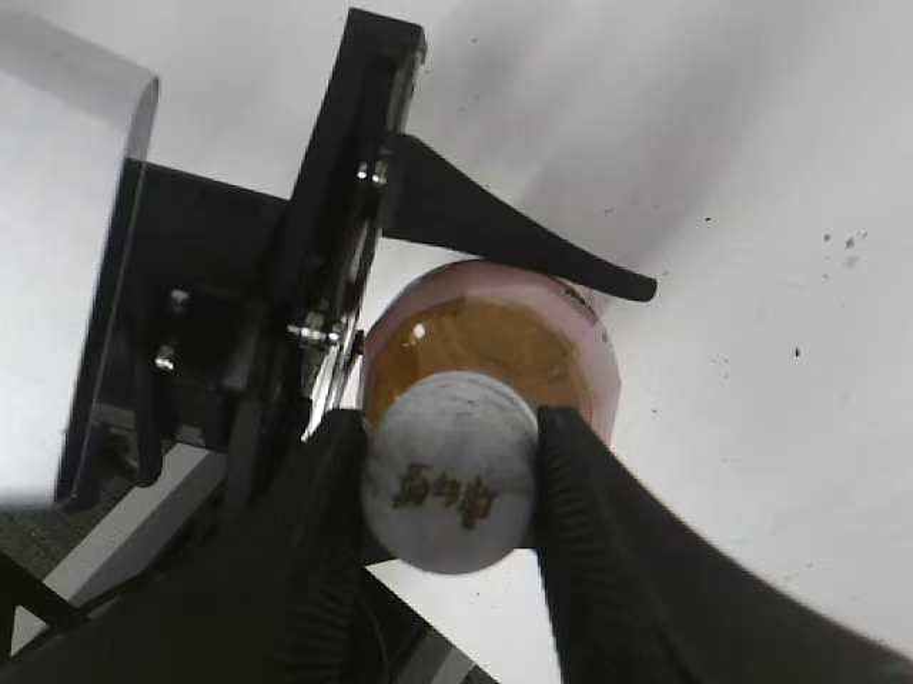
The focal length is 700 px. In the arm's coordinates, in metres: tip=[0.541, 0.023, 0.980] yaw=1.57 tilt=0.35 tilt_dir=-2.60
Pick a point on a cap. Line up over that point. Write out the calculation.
Cap: at (454, 492)
Going straight down, the gripper lands at: (453, 462)
Gap right in the picture ≈ 0.003 m
Gap up in the picture ≈ 0.001 m
Picture right, in the arm's axes = (cos(yaw), sin(yaw)) = (cos(1.57), sin(1.57)) = (0.001, 1.000)
Picture up, in the arm's axes = (-sin(yaw), cos(yaw)) = (-1.000, 0.001)
Move = gap right · picture right + gap up · picture up = 0.003 · (0.001, 1.000) + 0.001 · (-1.000, 0.001) = (-0.001, 0.003) m
New position = tip + move = (0.541, 0.023) + (-0.001, 0.003) = (0.540, 0.026) m
Length of the move = √((-0.001)² + 0.003²) = 0.003 m
Lined up before the move (within 0.02 m)? 0.003 < 0.02, so yes
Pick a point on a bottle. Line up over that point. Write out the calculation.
Bottle: at (492, 335)
Going straight down, the gripper lands at: (453, 462)
Gap right in the picture ≈ 0.004 m
Gap up in the picture ≈ 0.018 m
Picture right, in the arm's axes = (cos(yaw), sin(yaw)) = (cos(1.57), sin(1.57)) = (0.001, 1.000)
Picture up, in the arm's axes = (-sin(yaw), cos(yaw)) = (-1.000, 0.001)
Move = gap right · picture right + gap up · picture up = 0.004 · (0.001, 1.000) + 0.018 · (-1.000, 0.001) = (-0.018, 0.004) m
New position = tip + move = (0.541, 0.023) + (-0.018, 0.004) = (0.523, 0.027) m
Length of the move = √((-0.018)² + 0.004²) = 0.018 m
Lined up before the move (within 0.02 m)? 0.018 < 0.02, so yes
